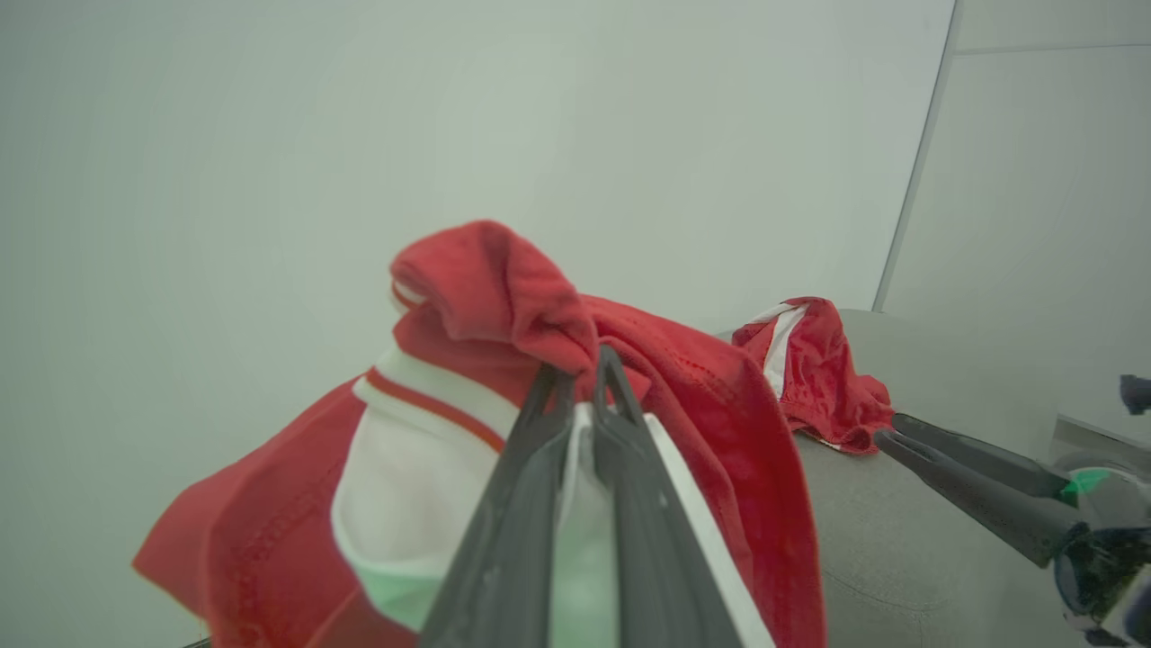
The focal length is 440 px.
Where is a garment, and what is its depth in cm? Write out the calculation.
Position in the image: (837, 401)
Endpoints: (772, 309), (871, 453)
Size in pixels = √((871 - 772)² + (453 - 309)²) = 175 px
Actual size ≈ 19.4 cm
Distance from the camera = focal length × actual size / size in pixels = 440 × 19.4 / 175 = 48.8 cm
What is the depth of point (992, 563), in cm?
40.7
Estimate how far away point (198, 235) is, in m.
0.404
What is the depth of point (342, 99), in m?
0.437
